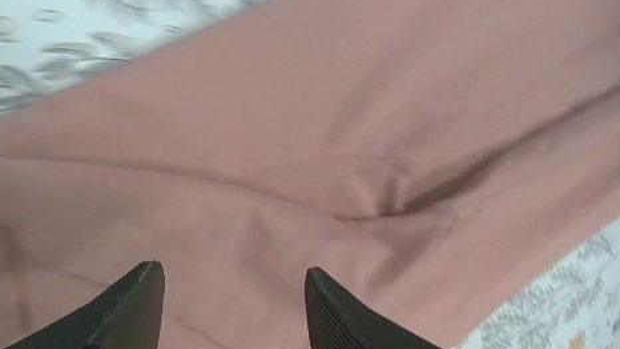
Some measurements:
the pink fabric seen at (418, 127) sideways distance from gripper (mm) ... right by 98
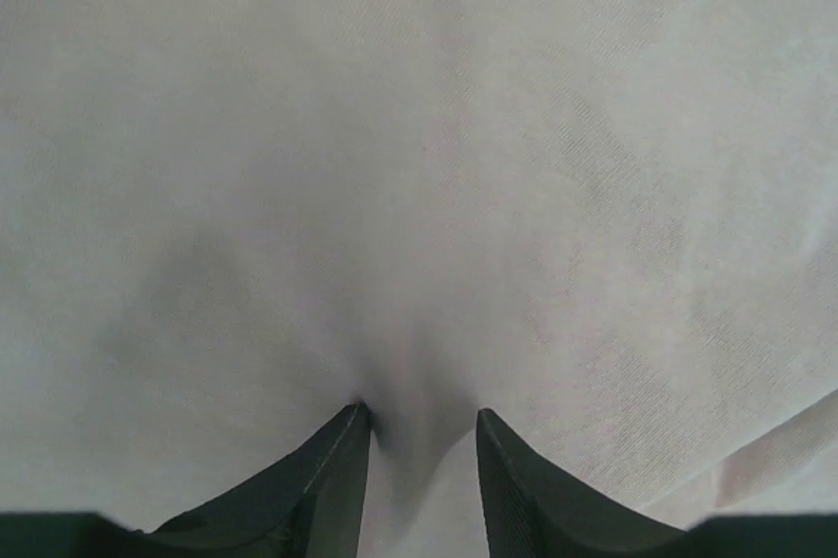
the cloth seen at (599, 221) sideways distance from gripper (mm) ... right by 44
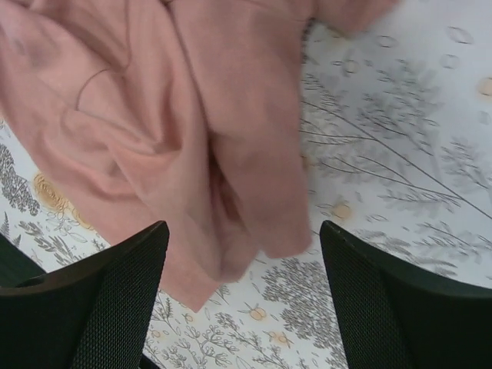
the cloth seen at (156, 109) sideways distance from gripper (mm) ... left by 48
